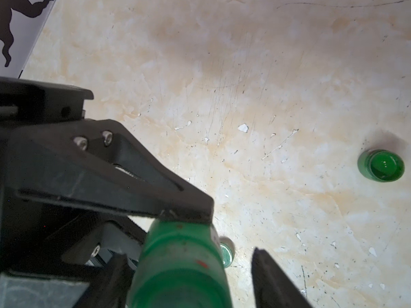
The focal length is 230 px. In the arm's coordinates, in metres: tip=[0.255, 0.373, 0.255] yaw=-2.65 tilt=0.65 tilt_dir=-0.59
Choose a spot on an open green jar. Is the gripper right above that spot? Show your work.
Open green jar: pixel (380, 165)
Where the gripper would land: (189, 264)
Offset right in the image ≈ 0.141 m
Offset up in the image ≈ 0.036 m
Image right, in the arm's axes = (cos(yaw), sin(yaw)) = (cos(-2.65), sin(-2.65)) = (-0.882, -0.472)
Image up, in the arm's axes = (-sin(yaw), cos(yaw)) = (0.472, -0.882)
Move = offset right × image right + offset up × image up = 0.141 × (-0.882, -0.472) + 0.036 × (0.472, -0.882) = (-0.107, -0.098) m
Target = tip + move = (0.255, 0.373) + (-0.107, -0.098) = (0.148, 0.275) m
Length of the move = √((-0.107)² + (-0.098)²) = 0.145 m
Lined up (within 0.02 m)? 0.145 ≥ 0.02, so no
